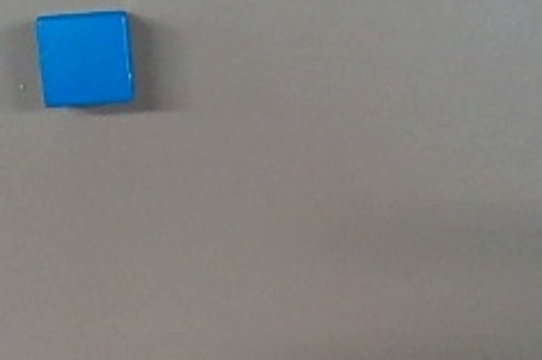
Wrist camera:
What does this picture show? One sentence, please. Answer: The picture shows a blue square block in the upper left of an otherwise bare grayish surface.
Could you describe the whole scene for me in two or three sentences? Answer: A single bright blue, square-looking block sits near the top left corner of a plain grayish-brown surface. The rest of the surface is empty, with some soft, darker shading toward the right.
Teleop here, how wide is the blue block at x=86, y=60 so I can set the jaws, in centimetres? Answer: ~5.3 cm
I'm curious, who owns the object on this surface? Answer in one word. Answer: Unknown
